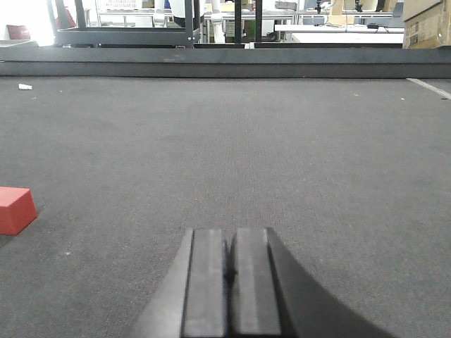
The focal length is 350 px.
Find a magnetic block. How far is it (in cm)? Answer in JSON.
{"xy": [14, 208], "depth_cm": 34.5}
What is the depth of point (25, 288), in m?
0.287
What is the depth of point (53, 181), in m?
0.453
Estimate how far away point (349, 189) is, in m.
0.428
